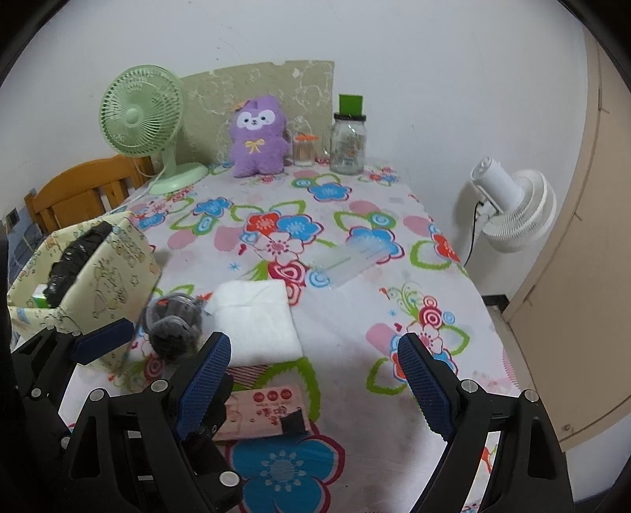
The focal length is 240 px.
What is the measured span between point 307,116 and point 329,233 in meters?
0.410

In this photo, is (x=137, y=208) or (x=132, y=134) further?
(x=137, y=208)

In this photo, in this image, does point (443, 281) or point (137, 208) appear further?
point (137, 208)

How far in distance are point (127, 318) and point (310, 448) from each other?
213 millimetres

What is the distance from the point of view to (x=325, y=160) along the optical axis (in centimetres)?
60.3

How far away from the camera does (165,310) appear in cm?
19.4

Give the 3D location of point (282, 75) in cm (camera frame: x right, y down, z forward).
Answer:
(-8.0, -49.4, 46.5)

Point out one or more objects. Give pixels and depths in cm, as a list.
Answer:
- purple plush toy [258, 136]: 47.3 cm
- folded white towel [256, 320]: 20.3 cm
- white fan [513, 209]: 48.9 cm
- pink packet [264, 410]: 15.6 cm
- pale patterned fabric box [107, 272]: 16.6 cm

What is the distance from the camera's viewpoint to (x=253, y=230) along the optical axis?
1.126 feet

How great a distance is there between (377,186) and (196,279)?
39.3 cm

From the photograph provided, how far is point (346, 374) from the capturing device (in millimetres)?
189

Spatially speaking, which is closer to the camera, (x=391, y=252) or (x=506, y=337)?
(x=391, y=252)

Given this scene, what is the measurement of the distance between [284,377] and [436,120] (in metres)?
0.722

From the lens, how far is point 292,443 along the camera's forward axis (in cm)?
14.5

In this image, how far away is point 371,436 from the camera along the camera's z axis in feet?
0.484

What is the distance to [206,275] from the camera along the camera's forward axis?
276 mm

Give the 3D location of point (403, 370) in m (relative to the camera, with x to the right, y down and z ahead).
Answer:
(0.043, 0.048, 0.104)

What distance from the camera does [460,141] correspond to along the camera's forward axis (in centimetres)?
56.2
